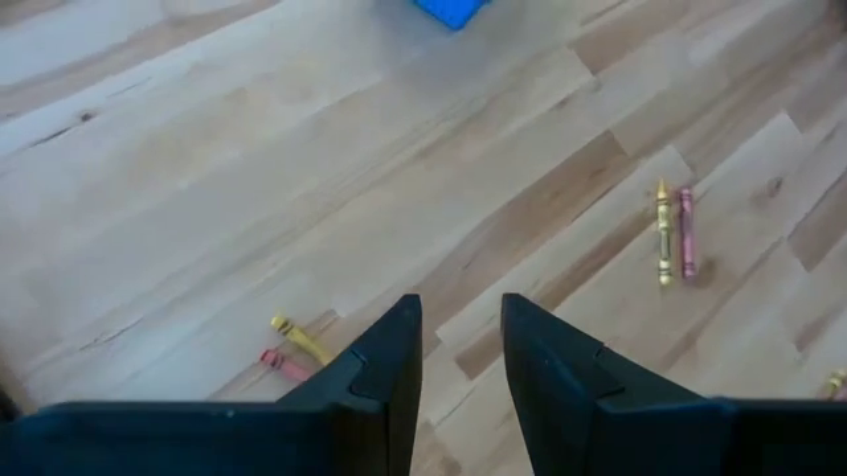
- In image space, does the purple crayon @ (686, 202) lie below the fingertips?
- No.
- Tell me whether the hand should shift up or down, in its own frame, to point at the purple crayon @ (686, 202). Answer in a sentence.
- In the gripper frame, the vertical direction toward the purple crayon @ (686, 202) is down.
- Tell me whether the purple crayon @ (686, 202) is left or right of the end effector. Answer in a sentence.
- To grasp the purple crayon @ (686, 202), the jaws have to slide right.
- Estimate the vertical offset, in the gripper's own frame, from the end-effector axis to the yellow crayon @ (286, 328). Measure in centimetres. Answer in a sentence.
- In the wrist camera image, the vertical offset of the yellow crayon @ (286, 328) from the gripper's pointing line is 9.4 cm down.
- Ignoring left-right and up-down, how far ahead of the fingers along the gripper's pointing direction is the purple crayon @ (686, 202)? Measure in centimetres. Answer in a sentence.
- The approach depth from the fingertips to the purple crayon @ (686, 202) is about 27.2 cm.
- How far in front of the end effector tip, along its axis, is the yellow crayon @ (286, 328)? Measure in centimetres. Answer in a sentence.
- To be level with the yellow crayon @ (286, 328), the gripper must still advance 14.7 cm.
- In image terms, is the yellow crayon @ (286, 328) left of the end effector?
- Yes.
